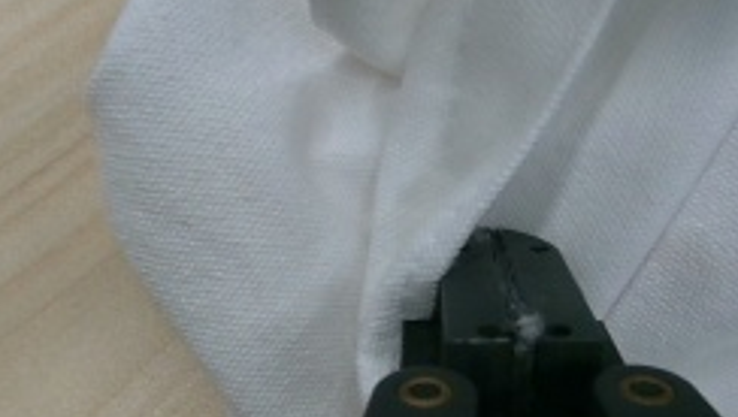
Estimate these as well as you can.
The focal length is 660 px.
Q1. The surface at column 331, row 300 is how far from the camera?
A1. Depth: 9.5 cm.

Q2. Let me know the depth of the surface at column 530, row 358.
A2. Roughly 7.1 cm.

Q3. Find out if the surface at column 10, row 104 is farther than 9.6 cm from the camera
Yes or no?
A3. yes

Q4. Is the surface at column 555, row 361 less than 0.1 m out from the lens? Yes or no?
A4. yes

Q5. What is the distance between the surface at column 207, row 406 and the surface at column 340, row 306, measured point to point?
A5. 3.9 cm

